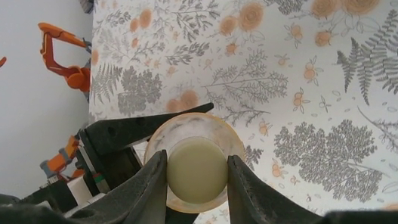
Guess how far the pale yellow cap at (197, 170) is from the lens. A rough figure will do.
133 mm
